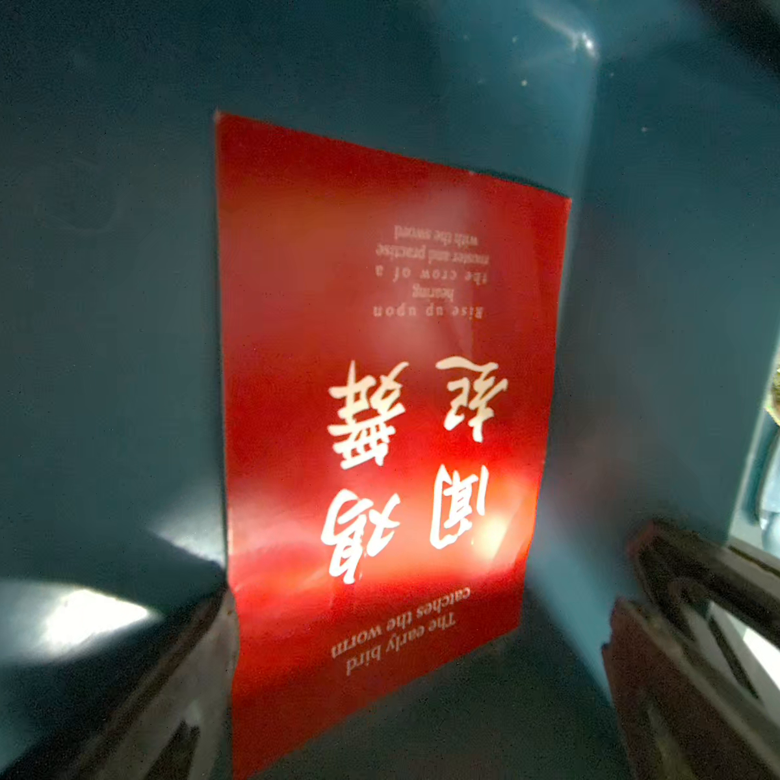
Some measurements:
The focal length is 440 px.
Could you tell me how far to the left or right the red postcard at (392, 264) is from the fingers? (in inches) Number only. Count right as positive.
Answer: -0.3
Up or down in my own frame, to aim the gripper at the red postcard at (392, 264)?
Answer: up
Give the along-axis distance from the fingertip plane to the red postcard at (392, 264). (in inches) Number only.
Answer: 1.3
